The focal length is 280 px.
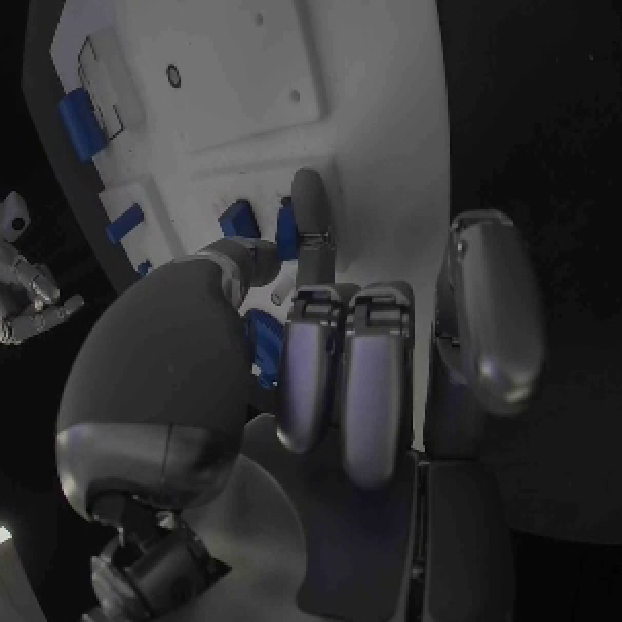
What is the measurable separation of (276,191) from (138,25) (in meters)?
0.124

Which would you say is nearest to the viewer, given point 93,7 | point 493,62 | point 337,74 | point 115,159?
point 493,62

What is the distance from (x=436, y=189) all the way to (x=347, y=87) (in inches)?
1.96

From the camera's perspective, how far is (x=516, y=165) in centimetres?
8.7

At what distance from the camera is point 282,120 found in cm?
11.2

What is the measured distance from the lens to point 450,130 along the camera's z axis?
9.2 centimetres

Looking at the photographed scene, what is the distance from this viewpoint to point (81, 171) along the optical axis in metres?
0.318

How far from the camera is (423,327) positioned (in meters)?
0.152

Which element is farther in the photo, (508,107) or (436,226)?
(436,226)

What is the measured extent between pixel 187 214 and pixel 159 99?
3.18 inches

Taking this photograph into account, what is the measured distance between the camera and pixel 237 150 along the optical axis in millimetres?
145

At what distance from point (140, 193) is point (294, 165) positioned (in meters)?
0.172

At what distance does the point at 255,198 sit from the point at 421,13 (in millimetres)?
112

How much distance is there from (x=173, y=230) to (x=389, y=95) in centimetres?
21.5

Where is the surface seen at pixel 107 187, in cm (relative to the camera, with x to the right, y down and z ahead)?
(-25.5, -11.9, 27.5)

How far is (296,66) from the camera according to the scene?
9.4 centimetres

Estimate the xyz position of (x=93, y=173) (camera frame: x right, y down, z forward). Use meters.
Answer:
(-0.305, -0.148, 0.293)

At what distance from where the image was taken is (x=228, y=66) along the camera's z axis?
105 mm

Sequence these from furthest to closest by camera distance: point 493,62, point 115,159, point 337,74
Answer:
point 115,159, point 337,74, point 493,62

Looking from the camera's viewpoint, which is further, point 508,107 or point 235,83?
point 235,83

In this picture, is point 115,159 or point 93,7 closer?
point 93,7

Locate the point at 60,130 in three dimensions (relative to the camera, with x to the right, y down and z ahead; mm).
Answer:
(-400, -222, 287)

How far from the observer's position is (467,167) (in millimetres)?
97
